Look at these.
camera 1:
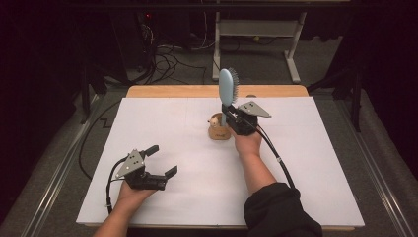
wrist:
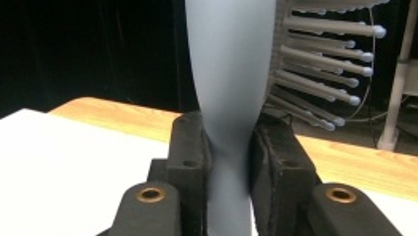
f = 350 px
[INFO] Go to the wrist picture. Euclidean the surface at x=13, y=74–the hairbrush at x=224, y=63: 123.3 cm
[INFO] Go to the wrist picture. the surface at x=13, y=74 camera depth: 112.1 cm
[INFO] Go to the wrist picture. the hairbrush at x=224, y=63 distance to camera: 7.8 cm
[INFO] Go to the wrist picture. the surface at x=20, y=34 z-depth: 111.4 cm
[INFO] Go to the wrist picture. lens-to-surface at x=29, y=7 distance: 112.5 cm
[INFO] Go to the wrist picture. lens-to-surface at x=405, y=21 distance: 135.4 cm
